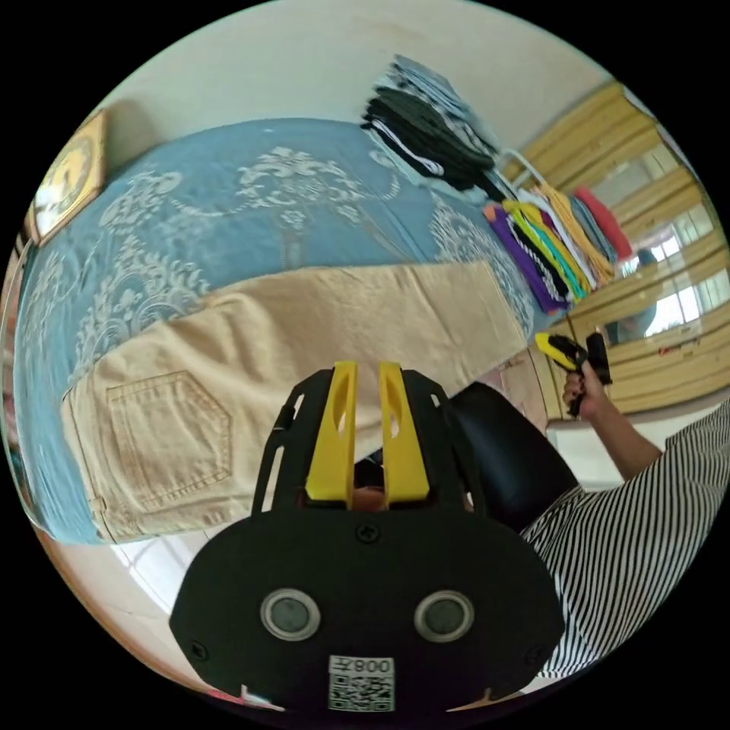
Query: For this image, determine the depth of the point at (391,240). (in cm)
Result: 48.2
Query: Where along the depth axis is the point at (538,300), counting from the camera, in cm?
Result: 70.3
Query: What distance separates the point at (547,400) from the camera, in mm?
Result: 1789
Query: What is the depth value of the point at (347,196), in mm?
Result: 468
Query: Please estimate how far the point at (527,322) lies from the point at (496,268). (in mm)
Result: 231
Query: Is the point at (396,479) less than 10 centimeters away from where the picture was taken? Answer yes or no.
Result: Yes.
